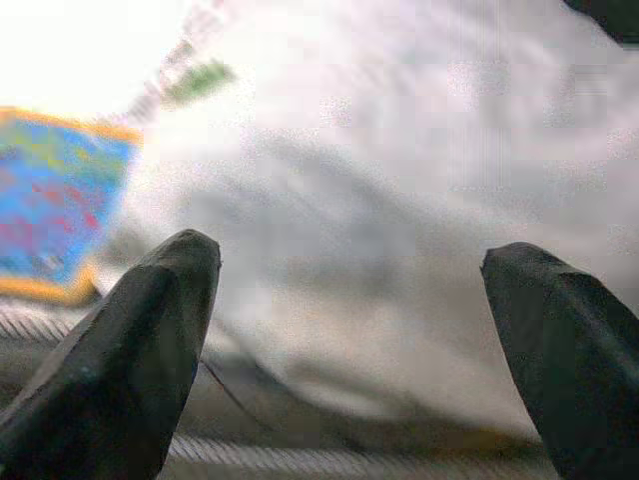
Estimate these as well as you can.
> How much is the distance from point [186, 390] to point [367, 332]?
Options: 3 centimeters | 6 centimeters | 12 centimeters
12 centimeters
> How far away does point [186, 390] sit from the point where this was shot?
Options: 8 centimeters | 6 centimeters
8 centimeters
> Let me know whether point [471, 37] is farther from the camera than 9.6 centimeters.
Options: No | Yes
Yes
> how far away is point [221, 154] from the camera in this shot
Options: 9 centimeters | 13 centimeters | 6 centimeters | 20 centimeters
20 centimeters
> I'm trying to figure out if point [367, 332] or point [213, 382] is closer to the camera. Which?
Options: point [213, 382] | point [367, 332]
point [367, 332]
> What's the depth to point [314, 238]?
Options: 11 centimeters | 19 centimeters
19 centimeters
